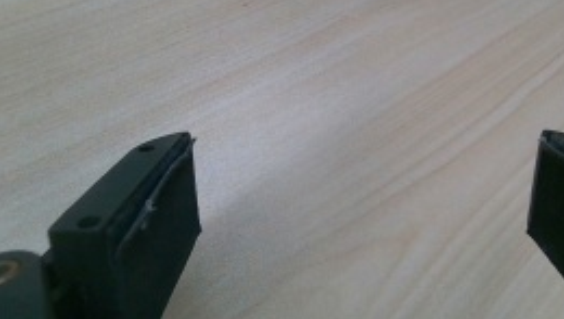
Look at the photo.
Looking at this photo, would you say the spot at pixel (491, 16) is nearer to the camera than the spot at pixel (233, 237)? Reply YES or NO. -> NO
What is the depth value of the spot at pixel (59, 166) in centimetres? -> 13.1 centimetres
Give me the depth of the spot at pixel (289, 161). (in centimetres) -> 14.7 centimetres
How far is the spot at pixel (59, 166) from the spot at pixel (289, 161) in centimetres? -> 6.4 centimetres
